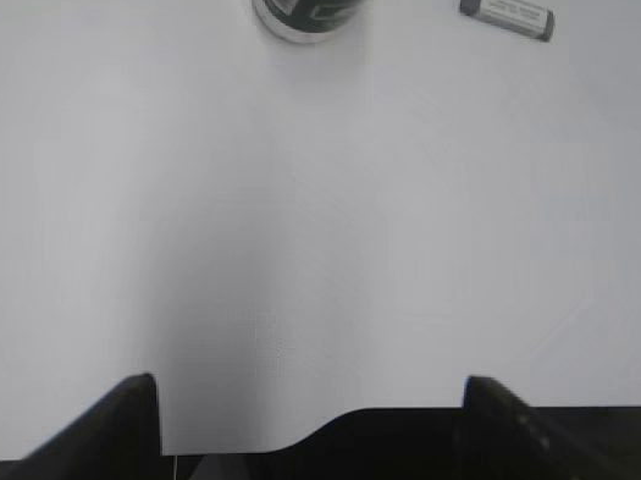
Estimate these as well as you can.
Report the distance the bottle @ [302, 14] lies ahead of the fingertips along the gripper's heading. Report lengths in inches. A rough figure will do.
9 inches in the pointing direction.
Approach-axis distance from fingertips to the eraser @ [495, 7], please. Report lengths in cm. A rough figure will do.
Roughly 28 centimeters ahead of the tips.
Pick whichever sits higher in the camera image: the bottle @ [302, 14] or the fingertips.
In the camera image, the bottle @ [302, 14] appears higher than the fingertips.
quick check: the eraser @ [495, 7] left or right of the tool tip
Right, as far as I can tell.
